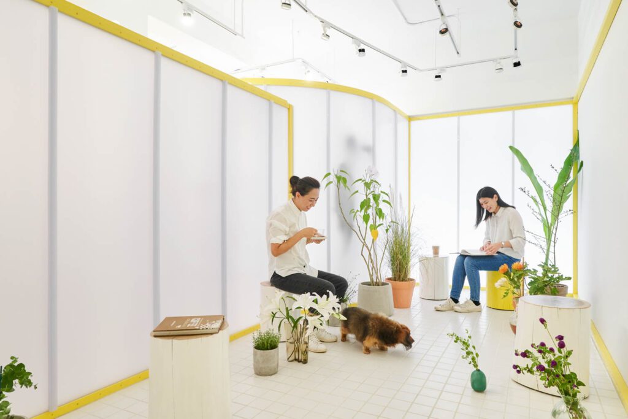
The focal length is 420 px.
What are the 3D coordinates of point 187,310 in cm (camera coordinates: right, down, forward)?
(-89, 71, 298)

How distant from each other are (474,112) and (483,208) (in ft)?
6.28

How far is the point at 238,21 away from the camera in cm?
562

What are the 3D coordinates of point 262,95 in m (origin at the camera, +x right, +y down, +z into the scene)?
(-0.46, -1.02, 3.80)

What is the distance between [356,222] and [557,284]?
1.95 meters

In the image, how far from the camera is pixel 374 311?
4.05m

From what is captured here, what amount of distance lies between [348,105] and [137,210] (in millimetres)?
2766

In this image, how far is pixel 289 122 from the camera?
13.8ft

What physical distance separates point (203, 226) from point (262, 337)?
3.06ft

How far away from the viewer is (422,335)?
359 centimetres

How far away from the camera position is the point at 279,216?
124 inches

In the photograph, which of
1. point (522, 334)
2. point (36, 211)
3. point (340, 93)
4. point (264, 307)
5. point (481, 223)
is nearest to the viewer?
point (36, 211)

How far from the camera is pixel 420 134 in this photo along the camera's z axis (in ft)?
20.4

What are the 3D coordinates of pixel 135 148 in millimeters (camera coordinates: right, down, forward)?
(-1096, -377, 2607)

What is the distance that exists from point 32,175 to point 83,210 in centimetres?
31

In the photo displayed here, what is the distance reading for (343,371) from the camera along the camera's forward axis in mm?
2785

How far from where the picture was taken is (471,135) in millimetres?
5859

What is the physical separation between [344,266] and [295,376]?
6.57 ft

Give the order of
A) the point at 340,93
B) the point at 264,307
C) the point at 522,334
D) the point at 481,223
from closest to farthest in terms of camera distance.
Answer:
the point at 522,334, the point at 264,307, the point at 340,93, the point at 481,223

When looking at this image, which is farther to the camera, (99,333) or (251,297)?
(251,297)

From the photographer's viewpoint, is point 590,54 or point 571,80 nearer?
point 590,54

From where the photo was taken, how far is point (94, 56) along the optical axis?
7.75ft

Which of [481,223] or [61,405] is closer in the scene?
[61,405]
